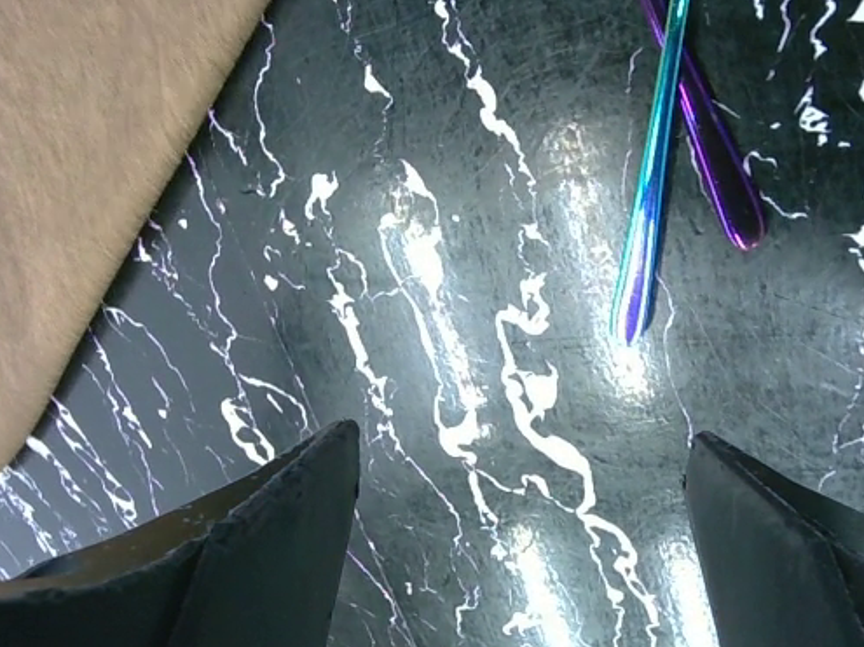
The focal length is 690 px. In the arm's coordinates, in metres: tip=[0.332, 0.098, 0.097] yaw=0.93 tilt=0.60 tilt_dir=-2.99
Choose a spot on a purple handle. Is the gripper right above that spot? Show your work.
Purple handle: pixel (730, 189)
Going straight down, the gripper lands at: (633, 304)
Error right in the image ~ 0.027 m
Error up in the image ~ 0.040 m
Image right, in the arm's axes = (cos(yaw), sin(yaw)) = (cos(0.93), sin(0.93)) = (0.598, 0.802)
Image up, in the arm's axes = (-sin(yaw), cos(yaw)) = (-0.802, 0.598)
Move = error right * image right + error up * image up = 0.027 * (0.598, 0.802) + 0.040 * (-0.802, 0.598) = (-0.016, 0.046) m
New position = tip + move = (0.332, 0.098) + (-0.016, 0.046) = (0.316, 0.144) m
Distance to move = sqrt((-0.016)**2 + 0.046**2) = 0.049 m
Lined up (within 0.02 m)? 0.049 >= 0.02, so no
